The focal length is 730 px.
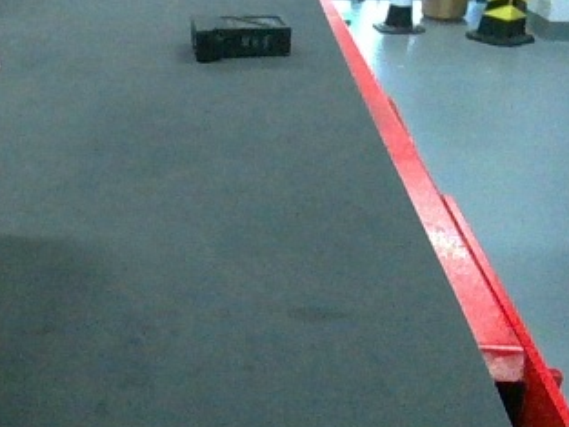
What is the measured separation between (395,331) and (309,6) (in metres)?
0.984

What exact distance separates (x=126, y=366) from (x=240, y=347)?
7.3 cm

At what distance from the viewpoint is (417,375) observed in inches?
17.53

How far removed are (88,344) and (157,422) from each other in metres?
0.084

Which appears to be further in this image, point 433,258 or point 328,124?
point 328,124

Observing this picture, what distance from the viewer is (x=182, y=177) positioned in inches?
26.84

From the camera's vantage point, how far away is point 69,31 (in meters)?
1.140

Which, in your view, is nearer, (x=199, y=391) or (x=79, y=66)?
(x=199, y=391)

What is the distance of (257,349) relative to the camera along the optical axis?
45.6cm

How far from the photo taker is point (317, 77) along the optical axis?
974mm

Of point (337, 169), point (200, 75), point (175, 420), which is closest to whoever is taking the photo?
point (175, 420)

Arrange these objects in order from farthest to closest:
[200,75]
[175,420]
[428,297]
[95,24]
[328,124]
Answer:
[95,24] → [200,75] → [328,124] → [428,297] → [175,420]

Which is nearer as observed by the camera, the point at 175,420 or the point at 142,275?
the point at 175,420

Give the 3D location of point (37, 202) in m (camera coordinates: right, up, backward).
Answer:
(-0.216, 0.010, -0.617)

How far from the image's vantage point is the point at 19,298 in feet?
1.592

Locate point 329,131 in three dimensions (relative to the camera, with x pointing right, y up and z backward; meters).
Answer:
(0.047, 0.088, -0.808)

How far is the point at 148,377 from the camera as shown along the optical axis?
1.391 ft

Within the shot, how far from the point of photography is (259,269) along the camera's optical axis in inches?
21.35

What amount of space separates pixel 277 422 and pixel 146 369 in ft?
0.288

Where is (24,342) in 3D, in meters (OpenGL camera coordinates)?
(-0.166, -0.082, -0.444)

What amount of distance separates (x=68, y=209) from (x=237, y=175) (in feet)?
0.543

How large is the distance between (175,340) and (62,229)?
6.94 inches

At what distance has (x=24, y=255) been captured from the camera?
0.539 meters
